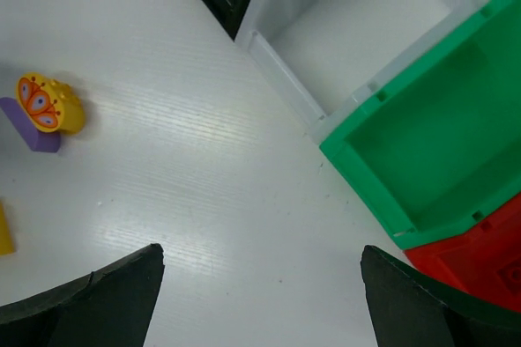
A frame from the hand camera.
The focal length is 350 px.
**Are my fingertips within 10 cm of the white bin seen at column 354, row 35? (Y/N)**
N.

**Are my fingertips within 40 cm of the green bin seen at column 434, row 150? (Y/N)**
Y.

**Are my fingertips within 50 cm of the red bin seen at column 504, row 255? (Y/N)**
Y.

